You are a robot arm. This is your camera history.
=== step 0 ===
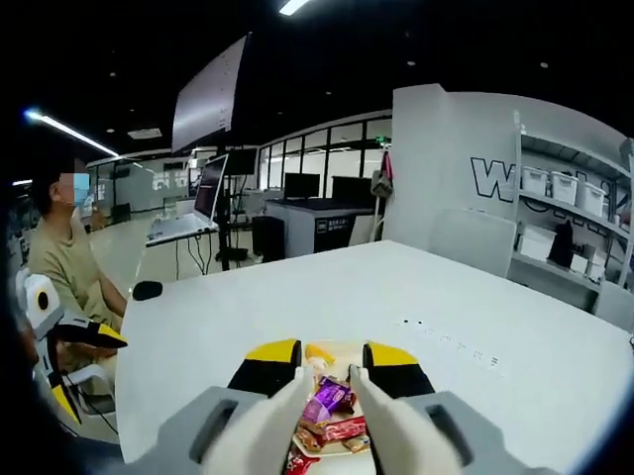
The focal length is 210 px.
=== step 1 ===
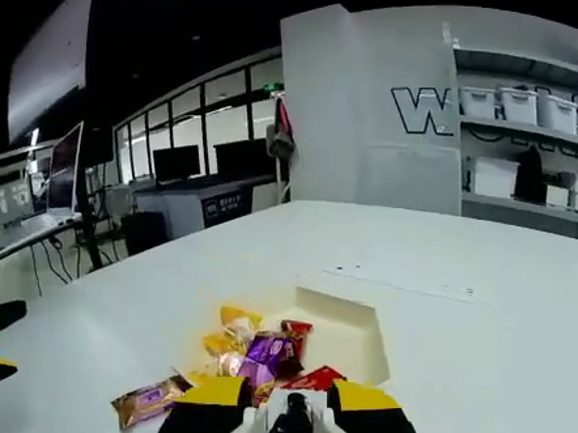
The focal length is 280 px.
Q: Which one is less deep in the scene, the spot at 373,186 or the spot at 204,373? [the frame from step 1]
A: spot at 204,373
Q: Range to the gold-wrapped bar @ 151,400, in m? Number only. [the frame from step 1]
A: 0.18
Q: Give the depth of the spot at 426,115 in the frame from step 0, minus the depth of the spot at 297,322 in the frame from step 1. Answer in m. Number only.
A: 1.72
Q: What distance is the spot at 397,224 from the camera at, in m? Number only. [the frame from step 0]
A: 2.63
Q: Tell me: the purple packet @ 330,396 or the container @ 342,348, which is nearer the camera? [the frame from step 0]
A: purple packet
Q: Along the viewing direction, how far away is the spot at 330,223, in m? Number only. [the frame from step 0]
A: 2.36
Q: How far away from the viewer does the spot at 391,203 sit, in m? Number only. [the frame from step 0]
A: 2.63
